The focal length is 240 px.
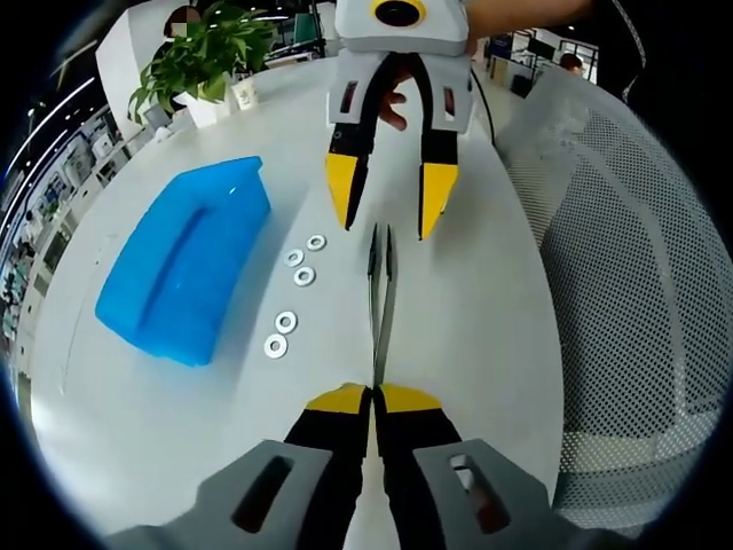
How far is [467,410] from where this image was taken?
0.112m

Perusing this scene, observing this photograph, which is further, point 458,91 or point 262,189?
point 262,189

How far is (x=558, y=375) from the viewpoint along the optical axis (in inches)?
4.49

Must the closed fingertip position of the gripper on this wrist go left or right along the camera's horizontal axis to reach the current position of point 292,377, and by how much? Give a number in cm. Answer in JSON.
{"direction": "left", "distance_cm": 4.9}

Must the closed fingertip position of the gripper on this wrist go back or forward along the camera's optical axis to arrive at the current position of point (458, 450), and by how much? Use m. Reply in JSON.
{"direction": "back", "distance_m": 0.064}

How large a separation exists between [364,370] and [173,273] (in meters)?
0.193

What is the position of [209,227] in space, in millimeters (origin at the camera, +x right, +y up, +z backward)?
(-161, 49, -199)

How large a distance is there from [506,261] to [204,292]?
0.213 m

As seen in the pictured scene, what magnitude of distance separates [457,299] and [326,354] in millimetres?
88

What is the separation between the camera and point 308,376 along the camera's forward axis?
127 mm

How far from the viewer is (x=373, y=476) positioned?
3.74 inches

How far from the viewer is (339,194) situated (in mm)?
140

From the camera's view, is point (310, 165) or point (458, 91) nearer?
point (458, 91)

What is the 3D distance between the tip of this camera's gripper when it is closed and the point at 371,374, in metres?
0.013

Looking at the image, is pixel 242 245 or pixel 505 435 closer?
pixel 505 435

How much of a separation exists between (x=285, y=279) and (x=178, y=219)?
6.15 inches

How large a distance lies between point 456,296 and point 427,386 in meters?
0.061

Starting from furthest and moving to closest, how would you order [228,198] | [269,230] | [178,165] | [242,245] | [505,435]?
[178,165]
[269,230]
[242,245]
[228,198]
[505,435]

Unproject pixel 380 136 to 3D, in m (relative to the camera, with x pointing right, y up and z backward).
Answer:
(0.013, 0.179, -0.274)

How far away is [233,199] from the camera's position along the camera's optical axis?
14.7 cm

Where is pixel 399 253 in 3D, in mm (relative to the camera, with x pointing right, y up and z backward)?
(20, 16, -171)

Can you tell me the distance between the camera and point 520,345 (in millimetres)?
129

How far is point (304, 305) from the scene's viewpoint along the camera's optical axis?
0.152 meters

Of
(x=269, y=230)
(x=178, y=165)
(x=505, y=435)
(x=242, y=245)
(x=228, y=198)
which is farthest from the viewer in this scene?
(x=178, y=165)

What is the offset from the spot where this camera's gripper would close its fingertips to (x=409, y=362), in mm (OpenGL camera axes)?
(18, 10, -14)

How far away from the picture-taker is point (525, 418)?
0.103 metres
